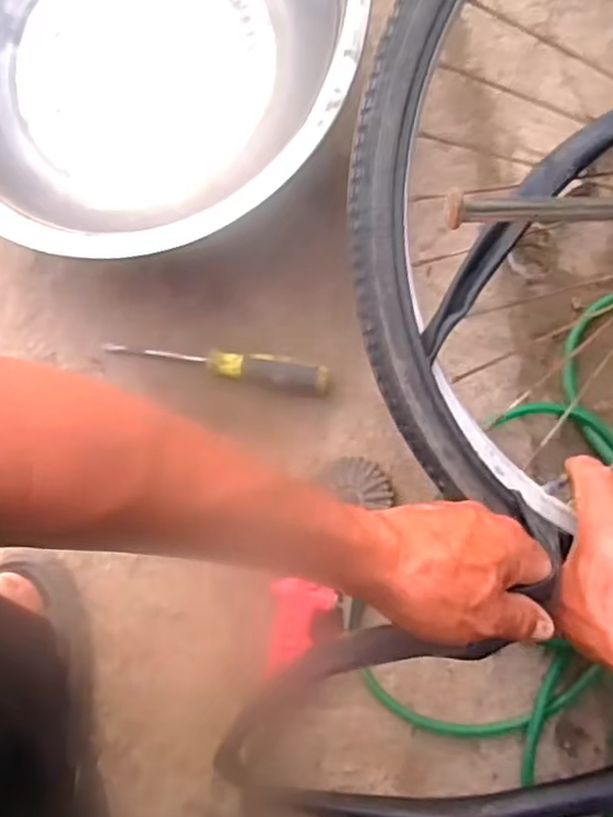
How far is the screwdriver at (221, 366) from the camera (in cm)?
59.6
